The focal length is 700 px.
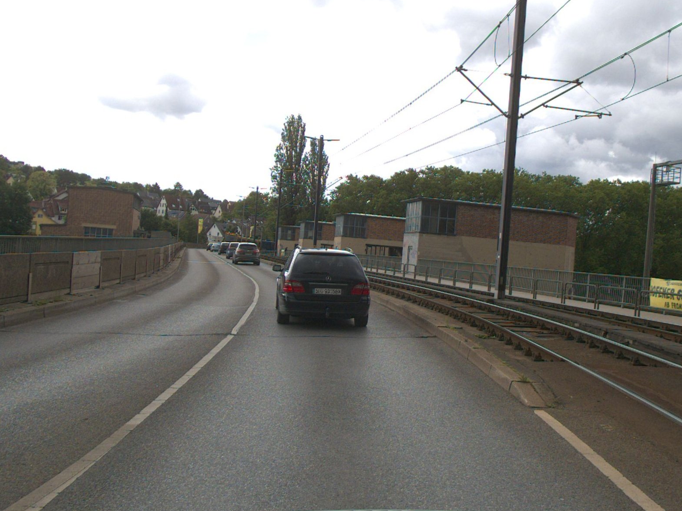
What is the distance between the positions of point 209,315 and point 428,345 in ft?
16.8

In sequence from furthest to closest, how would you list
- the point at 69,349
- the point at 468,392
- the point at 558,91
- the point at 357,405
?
the point at 558,91 > the point at 69,349 > the point at 468,392 > the point at 357,405

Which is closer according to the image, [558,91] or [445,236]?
[558,91]

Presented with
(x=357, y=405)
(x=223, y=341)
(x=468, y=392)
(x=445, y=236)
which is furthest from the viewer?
(x=445, y=236)

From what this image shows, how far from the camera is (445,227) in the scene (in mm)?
52691

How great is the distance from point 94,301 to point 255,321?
14.2ft

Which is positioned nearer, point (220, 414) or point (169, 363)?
point (220, 414)

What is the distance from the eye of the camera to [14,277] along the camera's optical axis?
1284cm

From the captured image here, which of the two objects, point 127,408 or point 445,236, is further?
point 445,236

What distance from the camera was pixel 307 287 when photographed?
40.9 ft

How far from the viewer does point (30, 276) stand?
13.4 meters

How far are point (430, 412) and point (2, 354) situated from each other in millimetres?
5639

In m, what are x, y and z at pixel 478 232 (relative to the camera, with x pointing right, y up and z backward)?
(10.38, 1.67, -52.98)

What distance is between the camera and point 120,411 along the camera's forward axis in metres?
6.48

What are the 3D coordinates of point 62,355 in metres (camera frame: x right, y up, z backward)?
(-3.64, -1.24, -9.28)

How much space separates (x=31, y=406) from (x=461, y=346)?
6.41 meters

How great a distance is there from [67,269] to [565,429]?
1206cm

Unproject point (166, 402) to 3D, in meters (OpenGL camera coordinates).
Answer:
(-1.70, -1.36, -6.91)

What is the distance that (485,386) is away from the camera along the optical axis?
803 centimetres

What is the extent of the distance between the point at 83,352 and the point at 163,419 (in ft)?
12.4

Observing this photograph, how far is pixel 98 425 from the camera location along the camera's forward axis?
5980 mm

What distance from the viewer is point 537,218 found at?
54072mm

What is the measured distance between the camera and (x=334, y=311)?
12.5m
